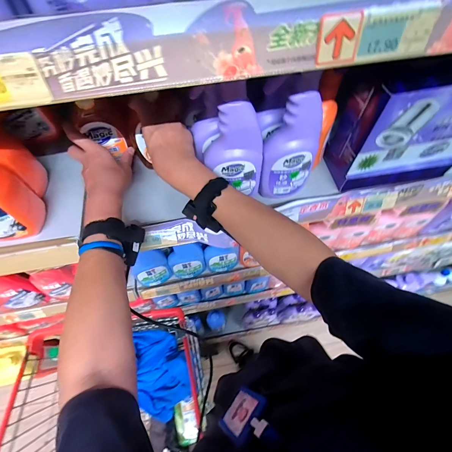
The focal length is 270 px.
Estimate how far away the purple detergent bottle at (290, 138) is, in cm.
45.4
